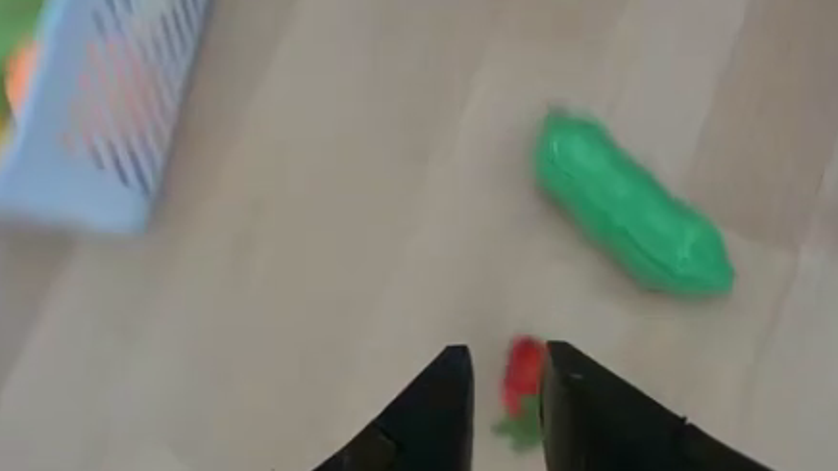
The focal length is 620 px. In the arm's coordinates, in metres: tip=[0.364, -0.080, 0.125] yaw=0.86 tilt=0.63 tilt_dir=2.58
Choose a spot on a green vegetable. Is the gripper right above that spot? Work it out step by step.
Green vegetable: pixel (656, 235)
Spot straight below the gripper: (500, 412)
Gap right in the picture ≈ 0.055 m
Gap up in the picture ≈ 0.057 m
Picture right, in the arm's axes = (cos(yaw), sin(yaw)) = (cos(0.86), sin(0.86)) = (0.652, 0.758)
Picture up, in the arm's axes = (-sin(yaw), cos(yaw)) = (-0.758, 0.652)
Move = gap right · picture right + gap up · picture up = 0.055 · (0.652, 0.758) + 0.057 · (-0.758, 0.652) = (-0.007, 0.079) m
Goal = tip + move = (0.364, -0.080) + (-0.007, 0.079) = (0.357, -0.001) m
Distance to move = √((-0.007)² + 0.079²) = 0.079 m
Lined up (within 0.02 m)? 0.079 ≥ 0.02, so no
